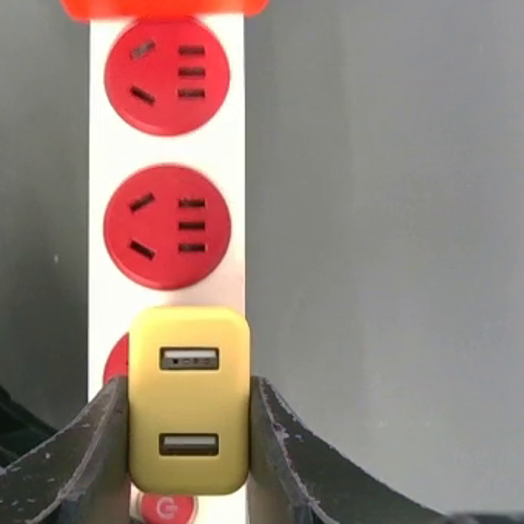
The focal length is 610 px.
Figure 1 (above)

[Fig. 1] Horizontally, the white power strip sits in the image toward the left.
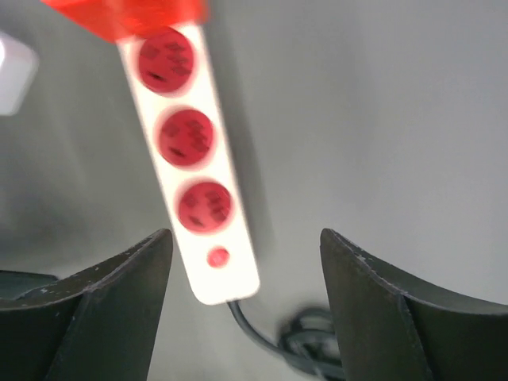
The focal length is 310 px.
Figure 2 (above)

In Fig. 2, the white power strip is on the left.
